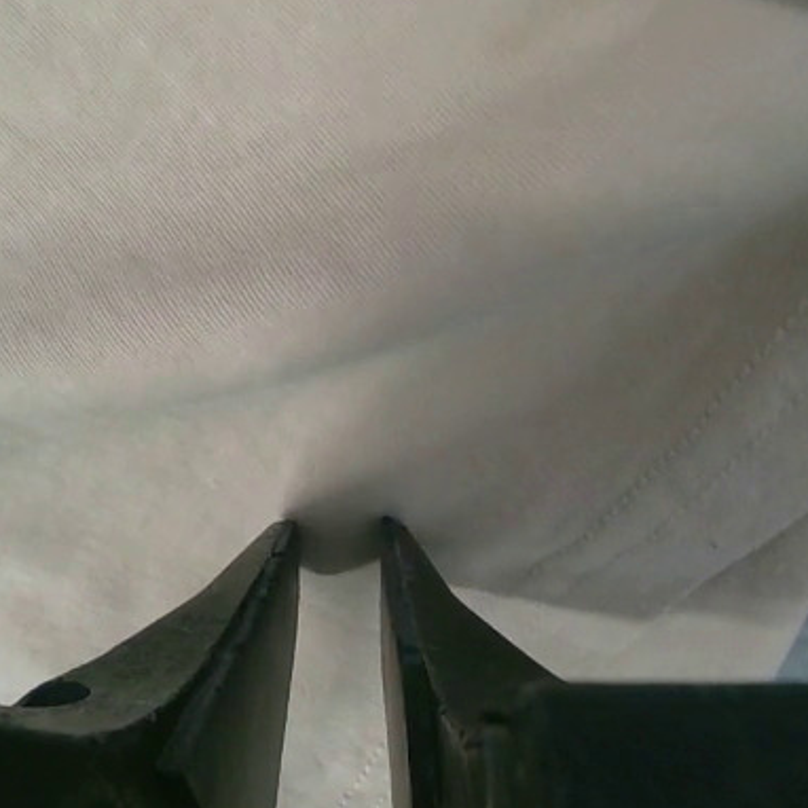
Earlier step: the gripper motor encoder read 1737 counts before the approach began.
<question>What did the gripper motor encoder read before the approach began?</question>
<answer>It read 1737 counts.</answer>
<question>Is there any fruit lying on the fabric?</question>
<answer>No, there is no fruit on the fabric.</answer>
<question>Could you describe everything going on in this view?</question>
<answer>Two dark gripper fingers reach up from the bottom of the view toward a pale beige-grey fabric that fills most of the picture. The fabric has soft folds and shadows, with lines of stitching toward the right. A small patch of blue shows at the right edge.</answer>
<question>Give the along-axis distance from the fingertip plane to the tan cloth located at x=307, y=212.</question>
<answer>About 0.021 m along the axis.</answer>
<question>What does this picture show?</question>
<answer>It shows a close-up of a dark two-fingered gripper at a pale, folded piece of stitched fabric.</answer>
